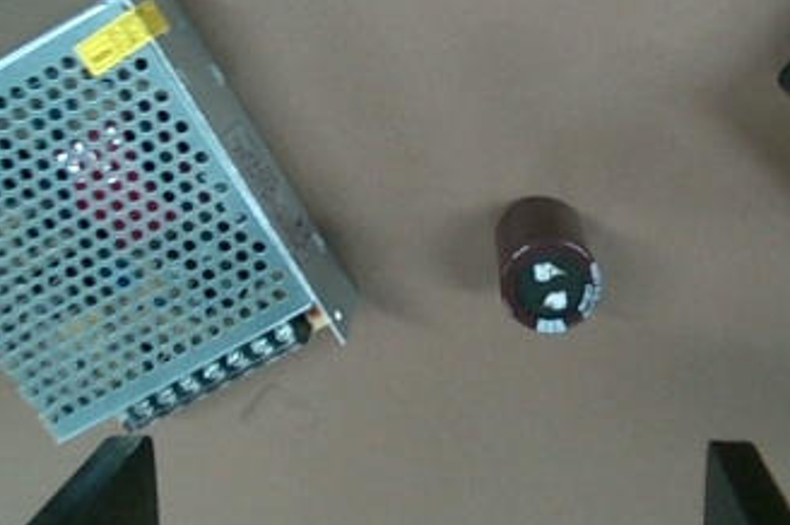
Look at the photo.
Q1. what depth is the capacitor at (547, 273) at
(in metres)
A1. 0.276

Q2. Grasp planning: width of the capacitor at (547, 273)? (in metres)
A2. 0.029

